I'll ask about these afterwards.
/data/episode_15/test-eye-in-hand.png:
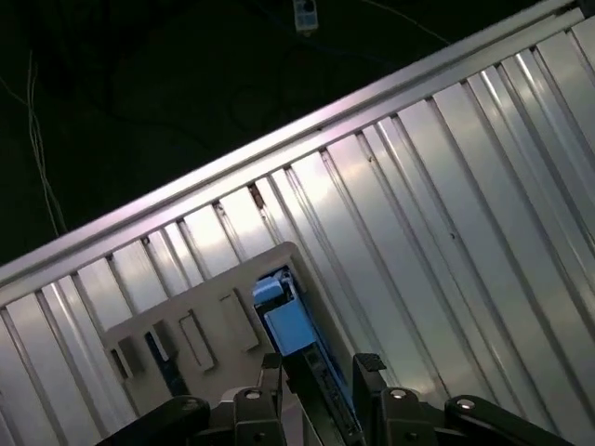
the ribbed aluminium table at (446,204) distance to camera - 37 cm
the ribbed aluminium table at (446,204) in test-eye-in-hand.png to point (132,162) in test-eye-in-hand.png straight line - 111 cm
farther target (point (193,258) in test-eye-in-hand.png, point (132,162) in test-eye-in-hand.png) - point (132,162) in test-eye-in-hand.png
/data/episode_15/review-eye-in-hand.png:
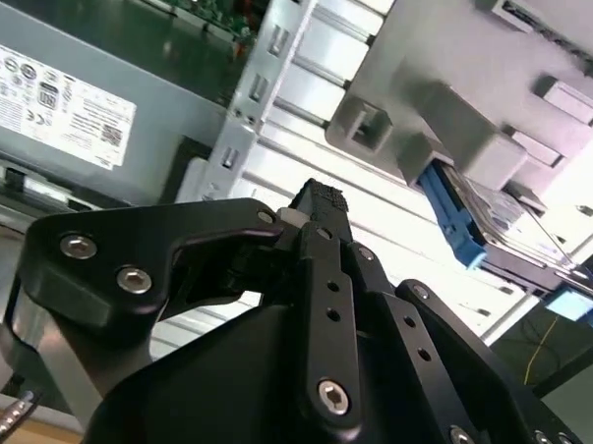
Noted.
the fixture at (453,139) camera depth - 26 cm
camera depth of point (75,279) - 7 cm
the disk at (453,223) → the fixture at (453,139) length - 6 cm
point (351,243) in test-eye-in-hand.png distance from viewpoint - 37 cm
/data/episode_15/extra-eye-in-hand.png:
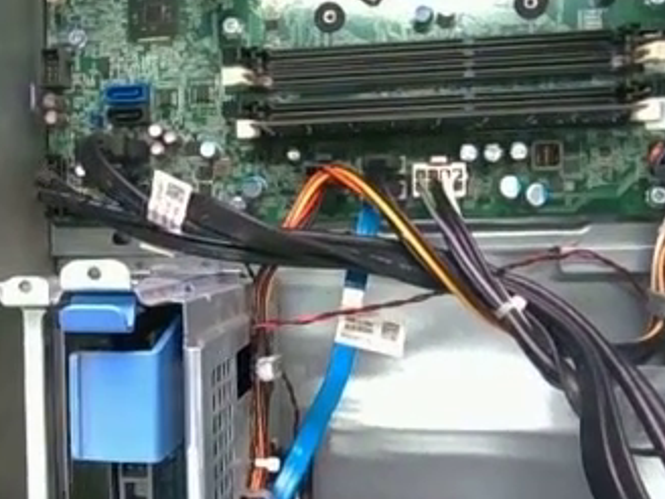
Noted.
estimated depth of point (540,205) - 31 cm
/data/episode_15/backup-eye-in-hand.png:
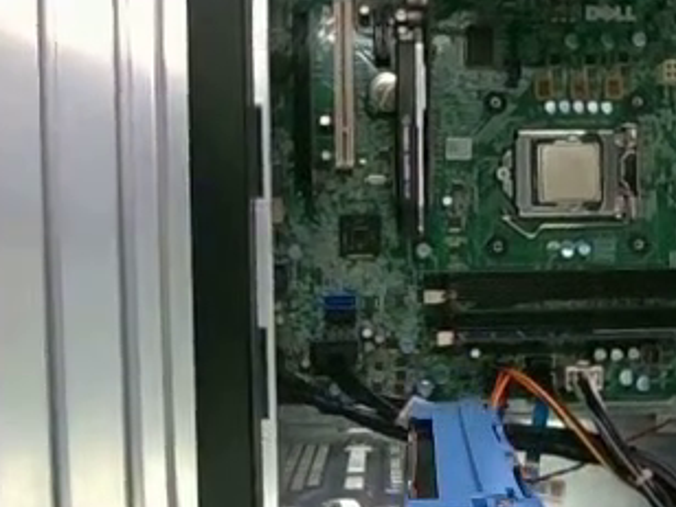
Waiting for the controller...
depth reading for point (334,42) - 46 cm
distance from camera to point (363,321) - 46 cm
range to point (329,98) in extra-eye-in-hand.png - 32 cm
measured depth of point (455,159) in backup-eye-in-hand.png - 46 cm
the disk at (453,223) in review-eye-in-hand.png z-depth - 26 cm
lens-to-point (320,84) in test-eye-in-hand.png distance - 121 cm
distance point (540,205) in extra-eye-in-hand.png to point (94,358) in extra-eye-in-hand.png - 19 cm
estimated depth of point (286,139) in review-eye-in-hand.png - 37 cm
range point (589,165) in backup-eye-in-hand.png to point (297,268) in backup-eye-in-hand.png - 16 cm
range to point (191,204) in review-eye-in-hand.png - 10 cm
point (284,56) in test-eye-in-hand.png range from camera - 121 cm
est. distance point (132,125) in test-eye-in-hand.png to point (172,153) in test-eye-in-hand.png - 17 cm
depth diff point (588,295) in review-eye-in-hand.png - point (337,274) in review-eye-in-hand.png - 15 cm
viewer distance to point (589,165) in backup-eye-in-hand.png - 45 cm
